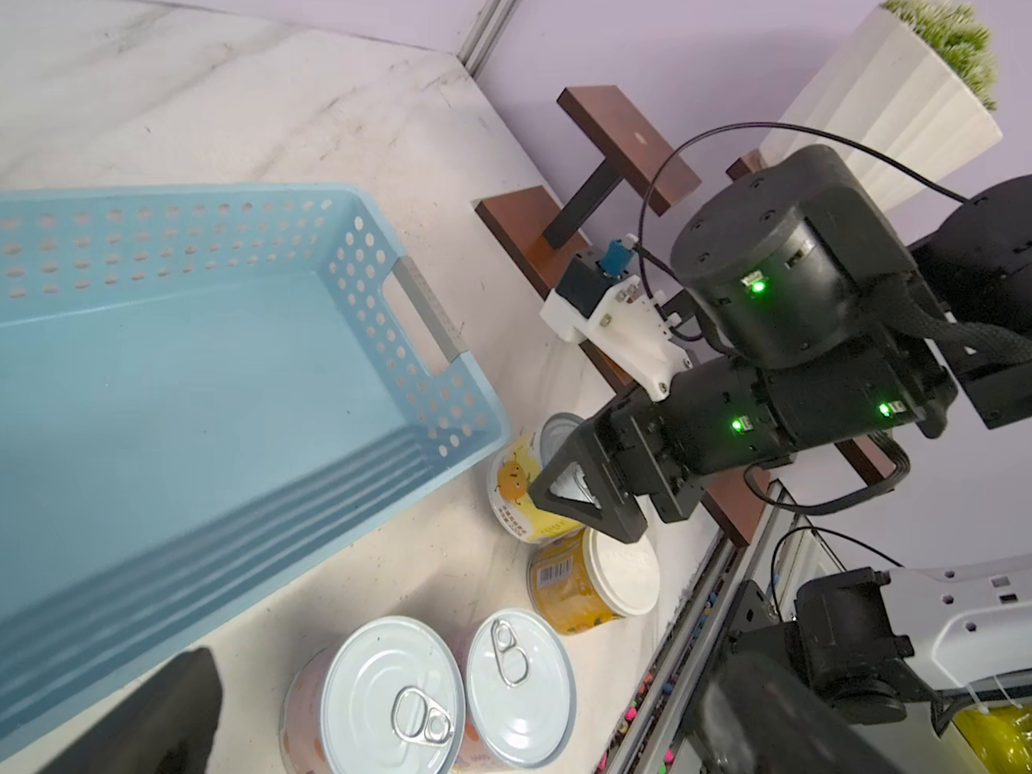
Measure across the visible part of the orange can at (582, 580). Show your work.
Real size ~ 9.6 cm
Opposite edges: (530, 595), (657, 559)
Size in the image = sqrt((657 - 530)**2 + (595 - 559)**2) = 132 px
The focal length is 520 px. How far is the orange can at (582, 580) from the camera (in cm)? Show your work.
Depth = focal length * real size / size in the image = 520 * 9.6 / 132 = 37.8 cm
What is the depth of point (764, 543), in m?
0.619
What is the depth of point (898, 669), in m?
0.350
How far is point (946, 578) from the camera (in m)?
0.361
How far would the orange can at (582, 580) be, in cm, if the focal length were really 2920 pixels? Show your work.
Depth = focal length * real size / size in the image = 2920 * 9.6 / 132 = 212.4 cm
